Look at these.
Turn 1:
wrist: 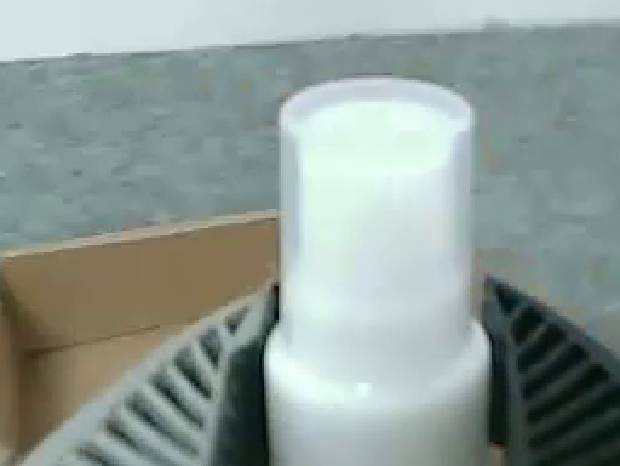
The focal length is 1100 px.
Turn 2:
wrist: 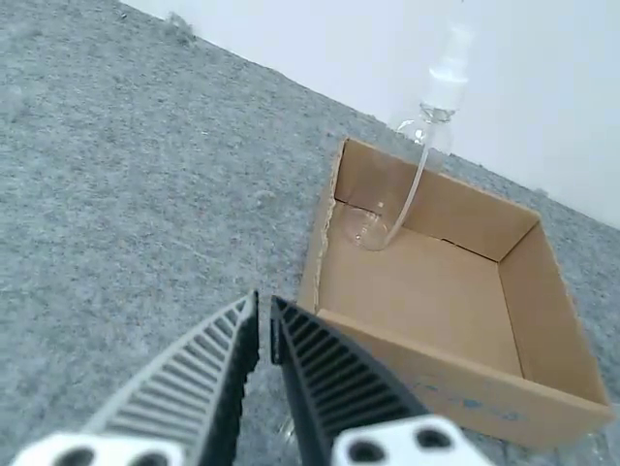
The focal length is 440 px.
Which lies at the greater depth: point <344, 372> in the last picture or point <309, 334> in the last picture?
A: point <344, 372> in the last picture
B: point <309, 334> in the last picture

B: point <309, 334> in the last picture

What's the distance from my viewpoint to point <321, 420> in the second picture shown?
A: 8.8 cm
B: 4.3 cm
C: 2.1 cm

A: 8.8 cm

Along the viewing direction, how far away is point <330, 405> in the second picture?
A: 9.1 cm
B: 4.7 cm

A: 9.1 cm

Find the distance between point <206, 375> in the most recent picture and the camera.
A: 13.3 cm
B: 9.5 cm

B: 9.5 cm

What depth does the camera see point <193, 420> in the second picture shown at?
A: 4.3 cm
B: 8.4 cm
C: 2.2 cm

B: 8.4 cm

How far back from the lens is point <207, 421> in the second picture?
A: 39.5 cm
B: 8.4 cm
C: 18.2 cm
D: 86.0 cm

B: 8.4 cm

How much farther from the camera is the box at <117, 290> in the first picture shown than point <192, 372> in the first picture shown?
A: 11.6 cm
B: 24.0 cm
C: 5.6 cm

B: 24.0 cm

